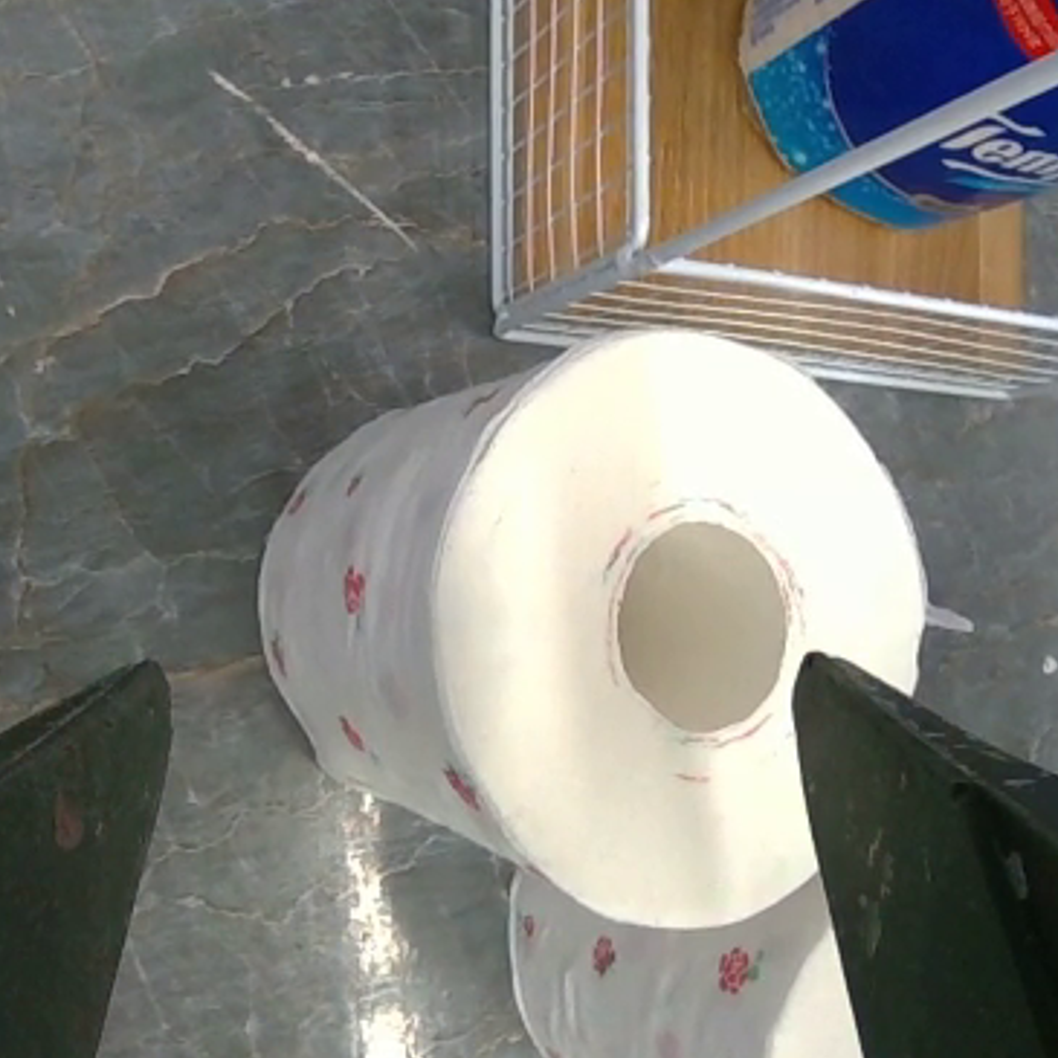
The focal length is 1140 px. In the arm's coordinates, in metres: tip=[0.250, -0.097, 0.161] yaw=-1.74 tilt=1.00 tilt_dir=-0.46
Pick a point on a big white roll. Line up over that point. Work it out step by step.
Big white roll: pixel (549, 592)
Spot straight below the gripper: (242, 647)
Error right in the picture ≈ 0.028 m
Error up in the picture ≈ 0.012 m
Picture right, in the arm's axes = (cos(yaw), sin(yaw)) = (cos(-1.74), sin(-1.74)) = (-0.168, -0.986)
Picture up, in the arm's axes = (-sin(yaw), cos(yaw)) = (0.986, -0.168)
Move = error right · picture right + error up · picture up = 0.028 · (-0.168, -0.986) + 0.012 · (0.986, -0.168) = (0.007, -0.030) m
New position = tip + move = (0.250, -0.097) + (0.007, -0.030) = (0.257, -0.127) m
Distance to move = √(0.007² + (-0.030)²) = 0.031 m
Lined up to begin with (within 0.02 m)? 0.031 ≥ 0.02, so no
